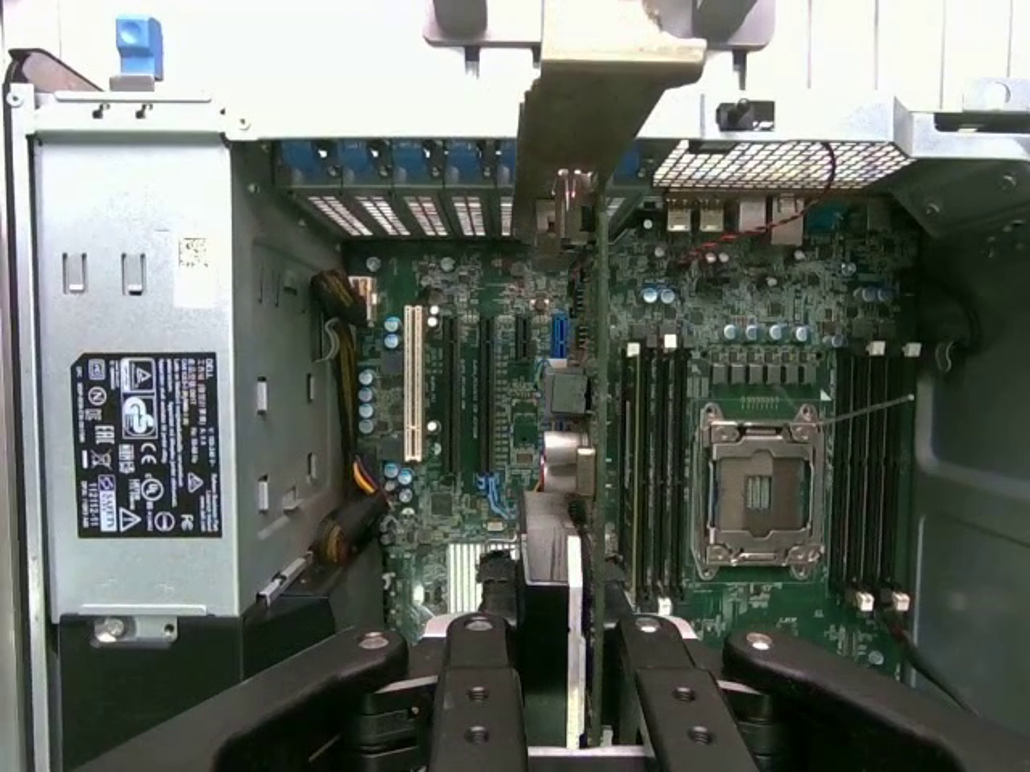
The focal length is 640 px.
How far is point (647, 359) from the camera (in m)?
0.36
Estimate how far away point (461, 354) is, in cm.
36.0
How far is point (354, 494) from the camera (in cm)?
34.3
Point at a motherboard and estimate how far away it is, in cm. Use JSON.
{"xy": [760, 357], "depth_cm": 36.2}
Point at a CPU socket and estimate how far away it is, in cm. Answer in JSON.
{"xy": [760, 467], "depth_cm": 36.2}
